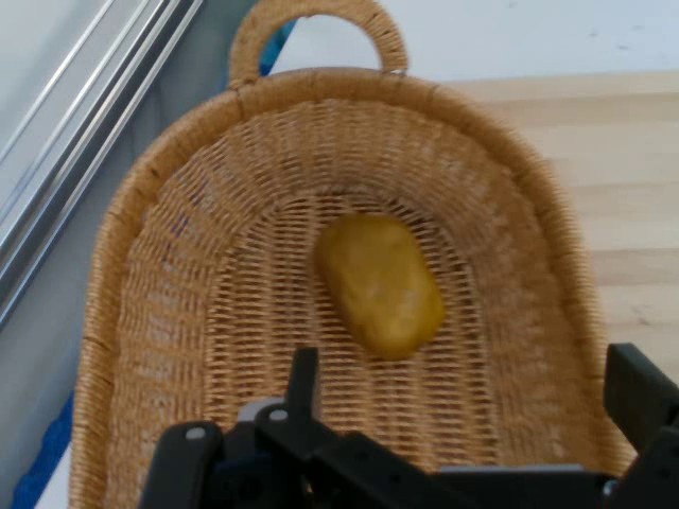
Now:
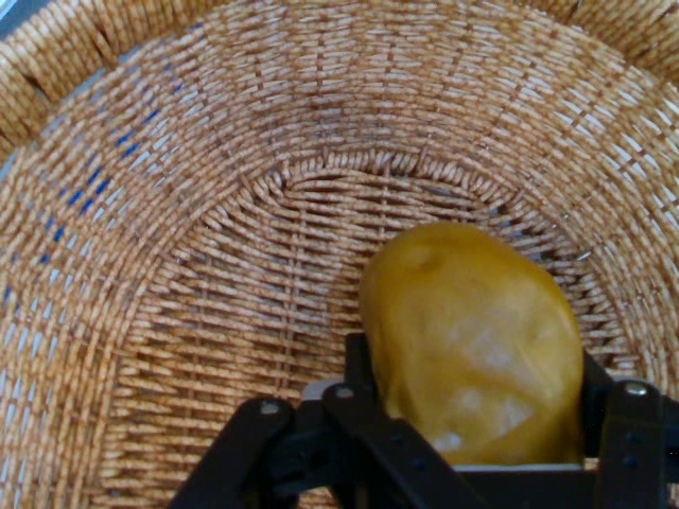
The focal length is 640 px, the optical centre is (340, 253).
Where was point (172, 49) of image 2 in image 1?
[210, 150]
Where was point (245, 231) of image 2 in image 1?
[260, 235]
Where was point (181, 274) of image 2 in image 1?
[230, 261]
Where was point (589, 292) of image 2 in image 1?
[443, 235]
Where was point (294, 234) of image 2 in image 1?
[285, 232]
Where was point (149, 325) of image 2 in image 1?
[218, 287]
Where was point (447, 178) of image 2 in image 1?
[362, 192]
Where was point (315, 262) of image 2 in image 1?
[298, 244]
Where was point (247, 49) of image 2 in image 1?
[247, 144]
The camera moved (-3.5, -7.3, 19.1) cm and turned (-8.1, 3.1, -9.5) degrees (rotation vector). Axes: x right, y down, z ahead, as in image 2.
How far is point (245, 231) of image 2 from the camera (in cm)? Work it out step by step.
Same point in image 1: (260, 235)
Lens distortion: small
Corrected for the turn = (260, 235) rotated by (8.1, -3.1, 9.5) degrees = (235, 127)
Shift in y = 127 − 231 = -104 px
Pixels from centre = 127 − 253 = -126 px
Depth = (focal length × move down − pixels from centre × move ahead) ÷ shift = (640 × (-7.3) − (-126) × 19.1) ÷ (-104) = (-4672 − (-2406.6)) ÷ (-104) = -2265.4 ÷ (-104) = 21.8 cm
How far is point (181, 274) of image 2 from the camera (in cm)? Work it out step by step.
Same point in image 1: (230, 261)
Lens distortion: small
Corrected for the turn = (230, 261) rotated by (8.1, -3.1, 9.5) degrees = (201, 148)
Shift in y = 148 − 274 = -126 px
Pixels from centre = 148 − 253 = -105 px
Depth = (focal length × move down − pixels from centre × move ahead) ÷ shift = (640 × (-7.3) − (-105) × 19.1) ÷ (-126) = (-4672 − (-2005.5)) ÷ (-126) = -2666.5 ÷ (-126) = 21.2 cm
